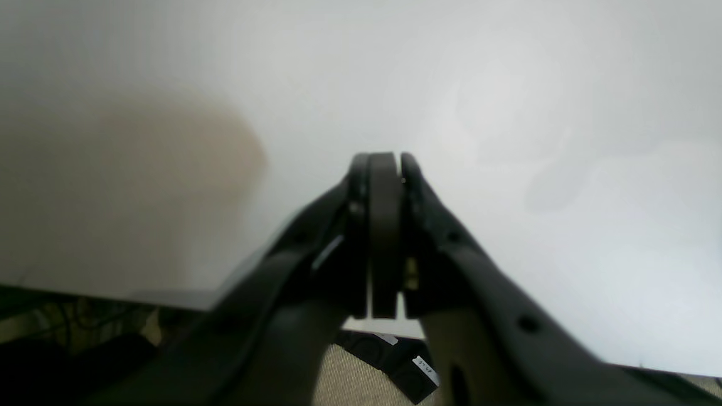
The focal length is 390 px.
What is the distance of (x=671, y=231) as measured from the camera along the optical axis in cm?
15.5

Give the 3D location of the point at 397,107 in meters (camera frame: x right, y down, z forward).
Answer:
(0.015, -0.039, 0.159)

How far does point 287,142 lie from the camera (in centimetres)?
16.0

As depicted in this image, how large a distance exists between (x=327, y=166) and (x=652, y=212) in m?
0.137

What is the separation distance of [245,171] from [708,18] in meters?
0.205

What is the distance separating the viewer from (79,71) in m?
0.164

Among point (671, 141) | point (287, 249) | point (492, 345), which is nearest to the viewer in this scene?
point (492, 345)

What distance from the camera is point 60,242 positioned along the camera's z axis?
165 mm

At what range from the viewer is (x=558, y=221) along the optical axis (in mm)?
157

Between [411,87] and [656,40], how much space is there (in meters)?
0.105

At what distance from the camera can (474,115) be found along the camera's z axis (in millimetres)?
158

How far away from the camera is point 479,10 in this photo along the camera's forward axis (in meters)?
0.157

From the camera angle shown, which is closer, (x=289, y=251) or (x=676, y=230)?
(x=289, y=251)

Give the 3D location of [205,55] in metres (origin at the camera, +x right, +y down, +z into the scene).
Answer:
(-0.064, -0.061, 0.161)

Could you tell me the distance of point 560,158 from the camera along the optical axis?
0.157 meters

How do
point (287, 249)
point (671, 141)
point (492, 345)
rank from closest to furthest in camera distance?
point (492, 345), point (287, 249), point (671, 141)

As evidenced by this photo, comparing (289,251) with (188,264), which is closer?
(289,251)

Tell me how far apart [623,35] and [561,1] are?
0.030 m

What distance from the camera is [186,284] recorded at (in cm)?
16.3

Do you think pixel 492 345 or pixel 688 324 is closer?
pixel 492 345

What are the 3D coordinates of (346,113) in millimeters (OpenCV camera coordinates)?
(-6, -37, 159)

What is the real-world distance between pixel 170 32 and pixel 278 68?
0.155ft

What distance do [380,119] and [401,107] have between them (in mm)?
10
